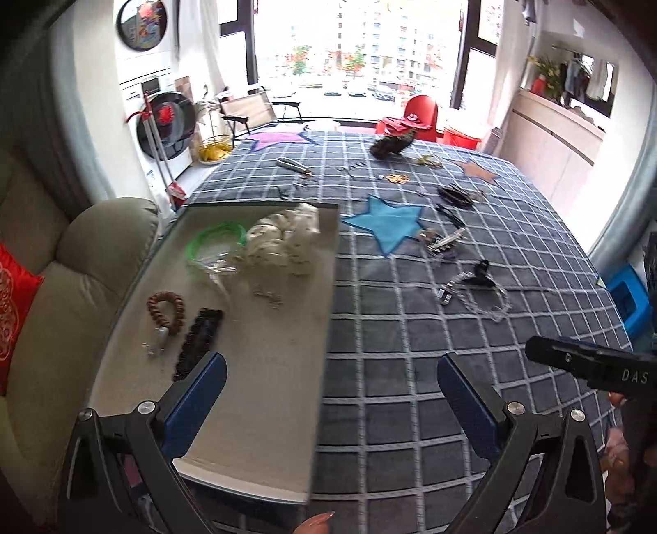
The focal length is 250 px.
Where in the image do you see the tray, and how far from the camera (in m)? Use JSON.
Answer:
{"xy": [263, 370], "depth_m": 0.195}

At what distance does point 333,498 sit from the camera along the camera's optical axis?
0.131 meters

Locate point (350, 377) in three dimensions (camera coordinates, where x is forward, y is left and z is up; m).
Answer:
(0.195, -0.016, -0.078)

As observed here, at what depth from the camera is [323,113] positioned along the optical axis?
1.853 metres

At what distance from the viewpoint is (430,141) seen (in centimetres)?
150.9

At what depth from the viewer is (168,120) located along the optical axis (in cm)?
115.7

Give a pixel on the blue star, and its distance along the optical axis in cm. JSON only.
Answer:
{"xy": [386, 222], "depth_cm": 32.4}

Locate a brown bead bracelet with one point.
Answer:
[166, 308]

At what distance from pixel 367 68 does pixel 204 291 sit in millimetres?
2209

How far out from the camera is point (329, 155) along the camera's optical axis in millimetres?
468

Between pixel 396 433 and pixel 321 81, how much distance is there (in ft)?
7.555

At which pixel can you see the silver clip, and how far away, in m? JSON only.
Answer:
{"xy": [444, 242], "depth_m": 0.293}

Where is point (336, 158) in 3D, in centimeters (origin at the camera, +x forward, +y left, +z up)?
(45.6, -1.0, 24.0)

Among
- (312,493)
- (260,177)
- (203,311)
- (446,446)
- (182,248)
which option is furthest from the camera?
(260,177)

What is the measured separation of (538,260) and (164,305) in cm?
50.3

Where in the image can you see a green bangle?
(214,242)

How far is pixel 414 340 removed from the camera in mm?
217

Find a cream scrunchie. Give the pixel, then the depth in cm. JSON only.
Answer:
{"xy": [283, 242], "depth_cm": 23.2}

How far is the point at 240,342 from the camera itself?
20.9 cm

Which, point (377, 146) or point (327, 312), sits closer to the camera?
point (327, 312)

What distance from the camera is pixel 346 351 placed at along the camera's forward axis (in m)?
0.210

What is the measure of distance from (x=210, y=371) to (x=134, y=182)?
1227mm

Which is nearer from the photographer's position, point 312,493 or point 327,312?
point 312,493
